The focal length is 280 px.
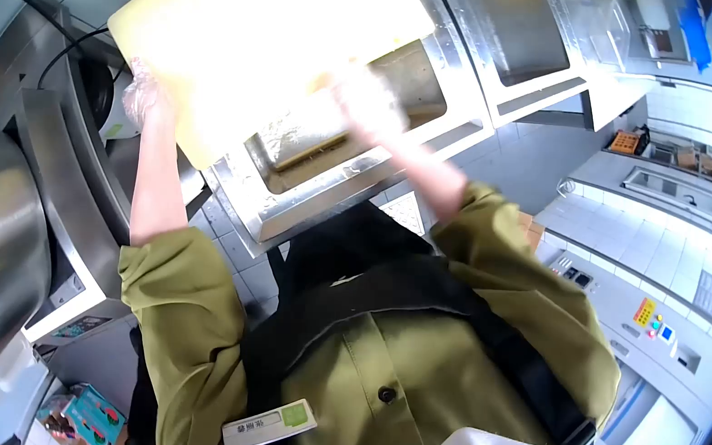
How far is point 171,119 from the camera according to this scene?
279 mm

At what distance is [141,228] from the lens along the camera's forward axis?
0.217 metres

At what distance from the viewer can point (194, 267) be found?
0.236 meters

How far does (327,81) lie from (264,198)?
204 millimetres

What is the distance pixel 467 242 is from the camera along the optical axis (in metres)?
0.303

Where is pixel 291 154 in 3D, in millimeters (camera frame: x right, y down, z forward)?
(-162, -173, 685)

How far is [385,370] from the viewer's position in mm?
192

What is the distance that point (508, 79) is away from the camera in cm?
77.6

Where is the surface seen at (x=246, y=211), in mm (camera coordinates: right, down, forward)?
(-171, -17, 418)

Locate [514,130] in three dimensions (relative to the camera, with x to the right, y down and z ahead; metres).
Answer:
(0.977, -0.553, 1.458)

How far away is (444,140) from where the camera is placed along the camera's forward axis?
18.00 inches

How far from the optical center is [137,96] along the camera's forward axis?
24.6cm

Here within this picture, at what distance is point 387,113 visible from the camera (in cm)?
34.9
